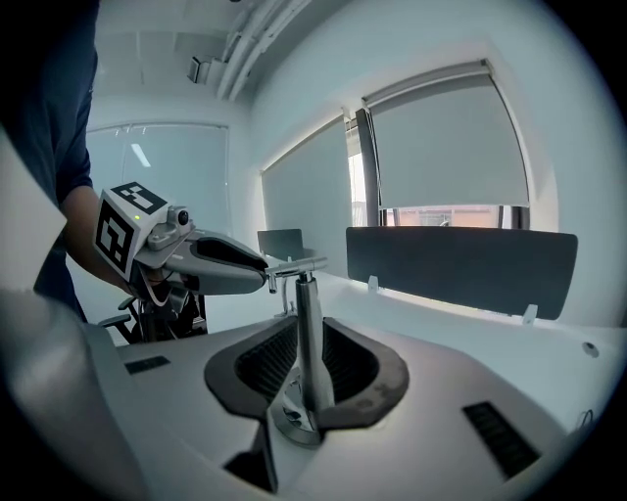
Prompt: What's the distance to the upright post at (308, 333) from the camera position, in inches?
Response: 5.0 in

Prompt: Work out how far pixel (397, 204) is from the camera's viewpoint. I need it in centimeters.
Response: 67.2 cm

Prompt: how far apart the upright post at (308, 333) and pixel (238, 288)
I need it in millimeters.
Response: 83 mm

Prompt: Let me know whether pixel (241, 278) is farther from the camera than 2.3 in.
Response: yes

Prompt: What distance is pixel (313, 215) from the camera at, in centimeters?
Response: 103.9 cm

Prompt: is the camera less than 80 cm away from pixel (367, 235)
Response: yes

